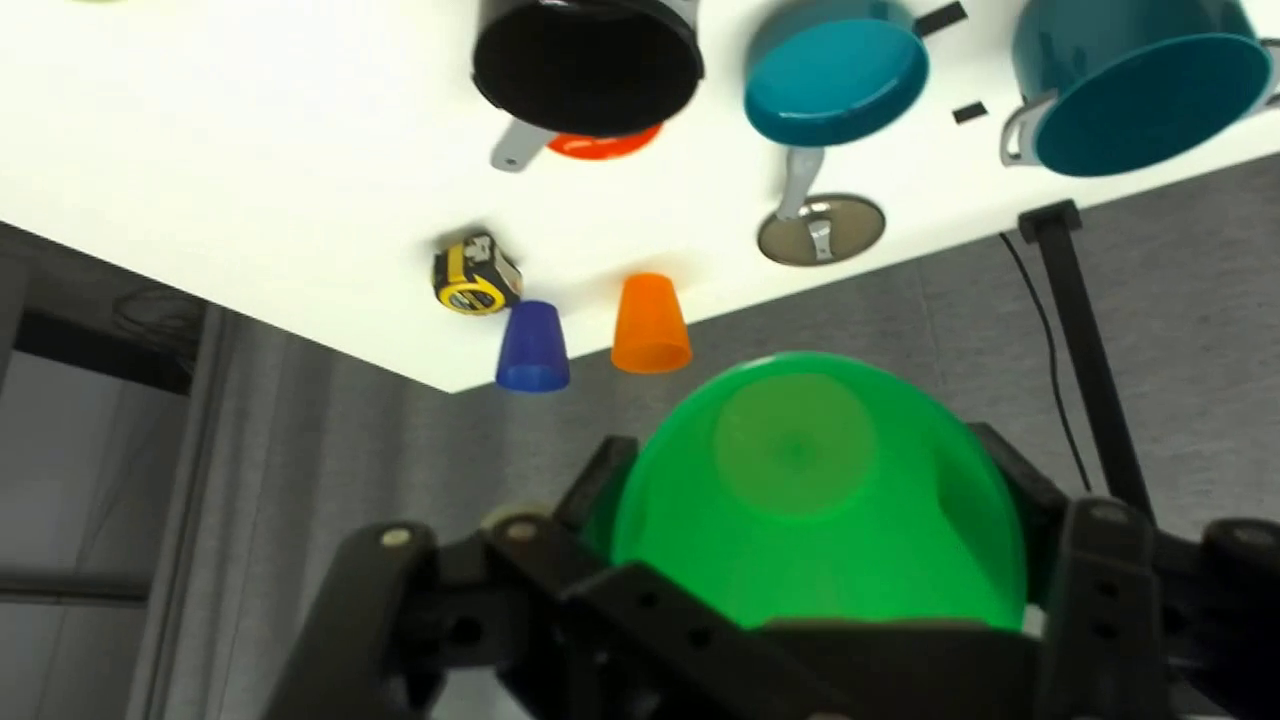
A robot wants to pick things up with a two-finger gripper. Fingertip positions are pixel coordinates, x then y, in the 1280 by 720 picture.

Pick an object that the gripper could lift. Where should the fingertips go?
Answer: [[428, 271], [518, 261]]

